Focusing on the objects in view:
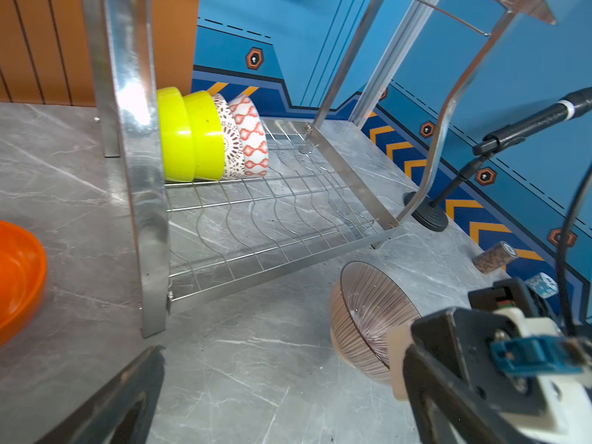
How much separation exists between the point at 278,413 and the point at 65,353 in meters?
0.20

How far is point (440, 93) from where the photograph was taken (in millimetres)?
711

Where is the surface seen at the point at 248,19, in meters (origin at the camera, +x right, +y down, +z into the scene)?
(-0.095, -0.374, 0.480)

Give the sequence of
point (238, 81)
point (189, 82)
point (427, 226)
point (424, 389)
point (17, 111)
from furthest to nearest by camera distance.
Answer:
point (427, 226) → point (238, 81) → point (189, 82) → point (17, 111) → point (424, 389)

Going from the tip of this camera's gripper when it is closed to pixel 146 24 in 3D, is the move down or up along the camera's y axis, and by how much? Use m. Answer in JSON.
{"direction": "up", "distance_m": 0.139}

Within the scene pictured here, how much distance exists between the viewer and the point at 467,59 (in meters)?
0.65

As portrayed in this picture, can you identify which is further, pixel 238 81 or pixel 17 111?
pixel 238 81

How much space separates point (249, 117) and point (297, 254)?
198mm

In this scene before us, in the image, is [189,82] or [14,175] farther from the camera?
[189,82]

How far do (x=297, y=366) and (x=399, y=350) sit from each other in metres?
0.20

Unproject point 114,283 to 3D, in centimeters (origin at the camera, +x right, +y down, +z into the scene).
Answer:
(-19.5, 6.1, 25.9)

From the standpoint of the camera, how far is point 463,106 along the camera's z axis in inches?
26.72

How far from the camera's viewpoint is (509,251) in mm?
530

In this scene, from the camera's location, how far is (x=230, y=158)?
12.71 inches

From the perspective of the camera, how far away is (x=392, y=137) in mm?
834

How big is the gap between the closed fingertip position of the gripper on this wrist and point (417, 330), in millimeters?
57

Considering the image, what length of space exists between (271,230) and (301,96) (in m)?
0.46

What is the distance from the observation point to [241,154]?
1.063 feet

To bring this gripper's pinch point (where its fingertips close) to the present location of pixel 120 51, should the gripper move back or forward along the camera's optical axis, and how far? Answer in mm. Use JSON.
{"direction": "forward", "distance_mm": 20}

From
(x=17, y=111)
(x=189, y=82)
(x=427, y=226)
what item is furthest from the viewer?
(x=427, y=226)

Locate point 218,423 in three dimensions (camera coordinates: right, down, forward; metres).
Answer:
(-0.070, 0.171, 0.225)

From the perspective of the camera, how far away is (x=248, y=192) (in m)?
0.43

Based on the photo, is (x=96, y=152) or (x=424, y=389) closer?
(x=424, y=389)

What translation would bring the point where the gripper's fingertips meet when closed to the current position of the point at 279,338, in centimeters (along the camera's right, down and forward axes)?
(-1.7, 8.0, 19.9)

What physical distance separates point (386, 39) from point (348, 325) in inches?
31.90

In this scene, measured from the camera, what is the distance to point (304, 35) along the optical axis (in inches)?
22.65
